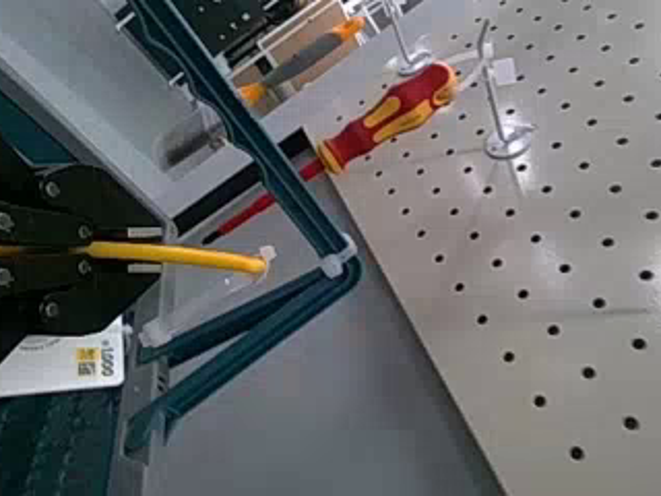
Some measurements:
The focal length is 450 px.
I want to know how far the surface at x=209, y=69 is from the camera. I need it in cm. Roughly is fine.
~14 cm
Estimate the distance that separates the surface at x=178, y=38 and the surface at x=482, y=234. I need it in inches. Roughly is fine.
~9 in
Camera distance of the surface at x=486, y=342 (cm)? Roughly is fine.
~26 cm
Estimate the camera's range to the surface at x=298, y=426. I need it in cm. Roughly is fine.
~33 cm
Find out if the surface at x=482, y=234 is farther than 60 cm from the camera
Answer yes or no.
no
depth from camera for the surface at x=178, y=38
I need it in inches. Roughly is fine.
~5 in
